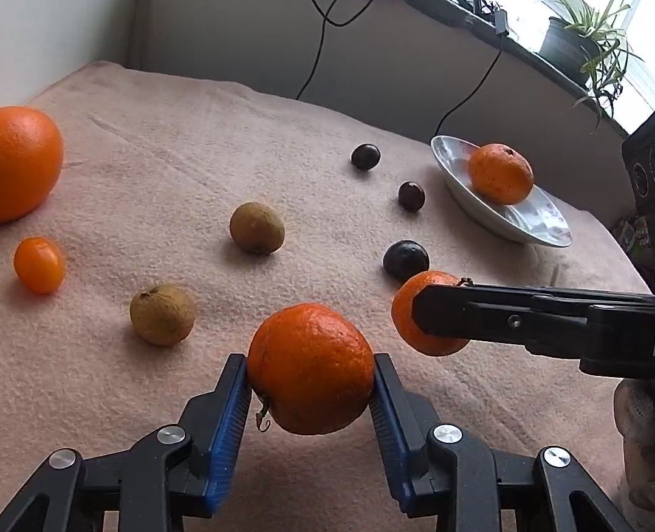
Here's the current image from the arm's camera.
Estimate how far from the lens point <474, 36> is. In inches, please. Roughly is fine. 19
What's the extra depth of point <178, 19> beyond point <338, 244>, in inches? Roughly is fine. 7
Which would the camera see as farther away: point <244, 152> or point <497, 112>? point <497, 112>
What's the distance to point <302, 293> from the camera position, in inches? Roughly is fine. 7
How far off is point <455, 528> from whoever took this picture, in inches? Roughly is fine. 2
